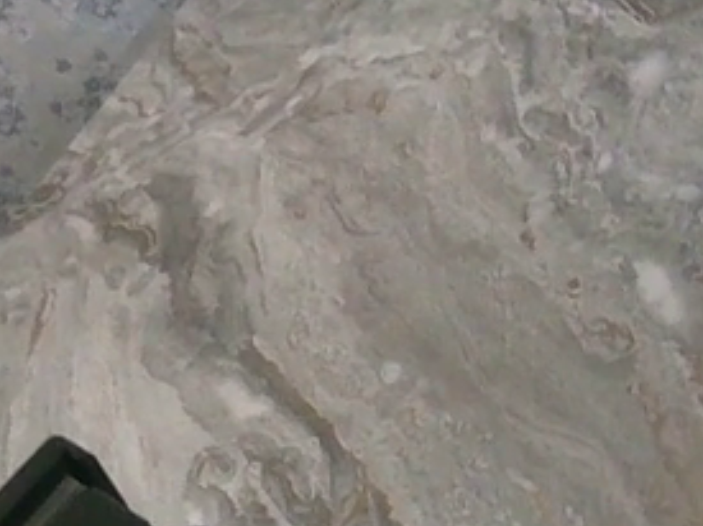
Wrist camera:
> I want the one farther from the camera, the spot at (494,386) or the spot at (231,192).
spot at (231,192)
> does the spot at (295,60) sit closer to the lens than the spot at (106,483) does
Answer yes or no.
no
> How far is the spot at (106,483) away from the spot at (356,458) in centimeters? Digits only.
26.2
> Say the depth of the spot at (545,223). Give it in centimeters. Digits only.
45.0
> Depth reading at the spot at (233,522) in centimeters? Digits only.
44.8
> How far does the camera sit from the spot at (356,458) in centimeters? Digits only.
43.4
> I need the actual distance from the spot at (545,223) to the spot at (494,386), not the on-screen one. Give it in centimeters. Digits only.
7.8
